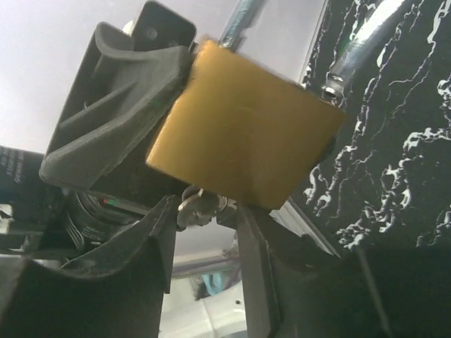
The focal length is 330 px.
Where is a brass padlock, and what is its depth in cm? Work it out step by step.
Pixel: (250, 128)
Opposite edges: (217, 192), (276, 76)
Size in pixels = √((276 − 217)² + (192 − 76)²) = 130 px
Physical size ≈ 4.2 cm
Depth = focal length × physical size ÷ size in pixels = 330 × 4.2 ÷ 130 = 10.7 cm
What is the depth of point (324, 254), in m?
0.079
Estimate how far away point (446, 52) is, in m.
0.376
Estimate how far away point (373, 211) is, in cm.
47.8
